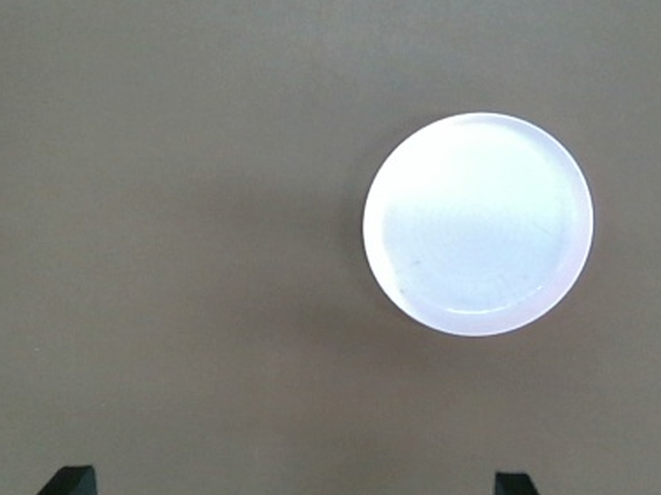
Check whether the white round plate at (478,222) measures more than 10 cm from side to side. (Y/N) Y.
